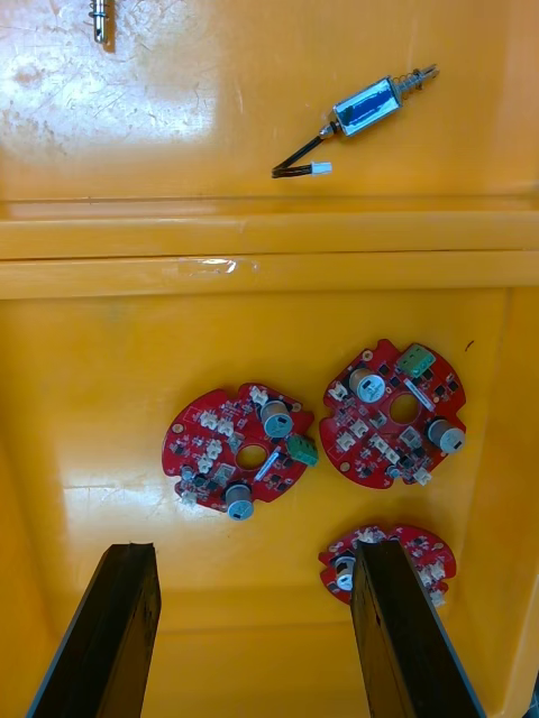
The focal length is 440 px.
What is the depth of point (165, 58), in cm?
20.5
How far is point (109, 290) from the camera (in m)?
0.17
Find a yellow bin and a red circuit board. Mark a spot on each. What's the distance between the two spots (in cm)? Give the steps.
Yellow bin: pixel (143, 228), depth ≈ 16.8 cm
Red circuit board: pixel (438, 389), depth ≈ 25.9 cm
Offset in the image plane ≈ 16.6 cm
Depth offset = 25.9 - 16.8 = 9.1 cm
Straight-line distance = sqrt(offset in the image plane^2 + depth offset^2) = sqrt(16.6^2 + 9.1^2) = 18.9 cm
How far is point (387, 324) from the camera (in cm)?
25.1
